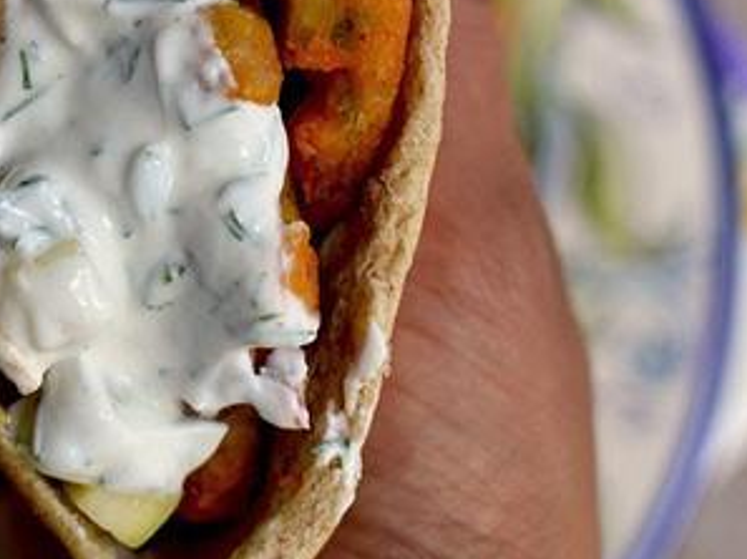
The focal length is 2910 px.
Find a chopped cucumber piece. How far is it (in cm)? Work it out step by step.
Pixel: (124, 512)
Opposite edges: (66, 492), (169, 517)
Size in the image = √((169 − 66)² + (517 − 492)²) = 106 px
Physical size ≈ 1.3 cm
Distance from the camera = focal length × physical size / size in the image = 2910 × 1.3 / 106 = 35.7 cm
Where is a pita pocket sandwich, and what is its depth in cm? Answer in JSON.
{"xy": [197, 56], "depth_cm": 34.2}
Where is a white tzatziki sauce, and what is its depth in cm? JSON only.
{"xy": [134, 64], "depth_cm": 34.4}
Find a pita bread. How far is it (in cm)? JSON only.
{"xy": [376, 248], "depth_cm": 34.7}
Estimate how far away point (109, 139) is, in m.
0.34
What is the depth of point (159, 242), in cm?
34.4
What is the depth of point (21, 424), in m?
0.35
